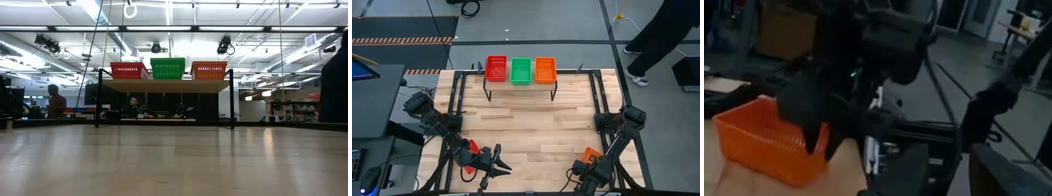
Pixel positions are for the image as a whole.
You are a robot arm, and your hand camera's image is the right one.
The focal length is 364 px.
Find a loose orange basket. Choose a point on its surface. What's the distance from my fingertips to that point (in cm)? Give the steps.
Where the fingertips would meet: at (953, 163), depth ~ 11.0 cm
Loose orange basket: at (766, 147), depth ~ 49.4 cm
Forward = object depth - fingertip depth = 49.4 - 11.0 = 38.4 cm
Right of the fingertips ~ -22.1 cm
Down from the fingertips ~ 4.5 cm
Distance = sqrt(forward**2 + right**2 + down**2) = sqrt(38.4**2 + (-22.1)**2 + 4.5**2) = 44.5 cm
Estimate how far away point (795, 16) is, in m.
2.411
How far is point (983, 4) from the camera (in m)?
5.342
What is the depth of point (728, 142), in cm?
50.8
